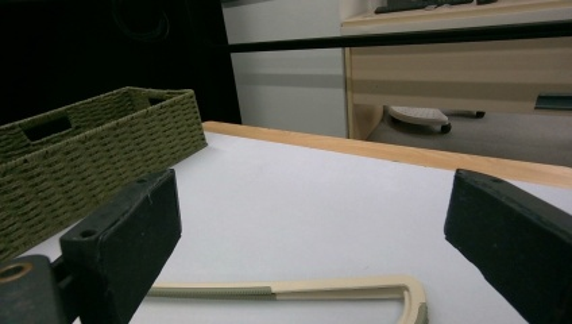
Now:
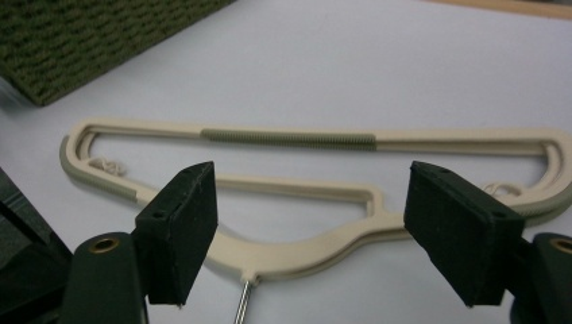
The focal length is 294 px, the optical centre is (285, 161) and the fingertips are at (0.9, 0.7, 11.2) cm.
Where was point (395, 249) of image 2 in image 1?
out of view
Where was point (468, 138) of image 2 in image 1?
[346, 285]
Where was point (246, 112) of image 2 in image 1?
[177, 264]
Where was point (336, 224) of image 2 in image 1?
out of view
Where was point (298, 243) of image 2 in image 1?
out of view
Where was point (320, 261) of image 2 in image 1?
out of view
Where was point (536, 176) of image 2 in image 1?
[394, 320]
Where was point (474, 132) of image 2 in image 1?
[351, 279]
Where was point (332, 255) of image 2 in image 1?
out of view
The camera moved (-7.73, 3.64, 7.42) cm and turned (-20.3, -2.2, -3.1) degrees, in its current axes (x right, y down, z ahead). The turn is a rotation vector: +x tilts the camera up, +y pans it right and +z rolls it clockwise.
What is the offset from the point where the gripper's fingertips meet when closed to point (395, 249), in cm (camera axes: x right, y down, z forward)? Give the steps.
Match in image 1: out of view, so can't triangulate
Depth ≈ 18.4 cm
Right of the camera = (x - centre x) × depth / focal length = (395 - 285) × 18.4 / 294 = 6.9 cm
Down from the camera = (y - centre y) × depth / focal length = (249 - 161) × 18.4 / 294 = 5.5 cm
Offset = (right, down, depth) - fingertips = (6.9, 5.5, 18.4) - (0.9, 0.7, 11.2) = (6.0, 4.8, 7.2) cm
Between the fingers? no
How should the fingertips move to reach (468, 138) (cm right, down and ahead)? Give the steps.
Match in image 1: (346, 285)
Lens distortion: small
Without the rotation = (346, 285) rotated by (20.3, 2.2, 3.1) degrees = (349, 178)
Disparity in x = 349 - 468 = -119 px
Pixels from centre = 349 - 285 = 64 px
Depth = (focal length × move right - pixels from centre × move ahead) / disparity = (294 × (-7.73) - 64 × 7.42) / (-119) = (-2272.62 - 474.88) / (-119) = -2747.5 / (-119) = 23.1 cm
Right of the camera ≈ 14.6 cm
Down from the camera ≈ -1.8 cm
Offset = (right, down, depth) - fingertips = (14.6, -1.8, 23.1) - (0.9, 0.7, 11.2) = (13.7, -2.5, 11.9) cm
Between the fingers? no
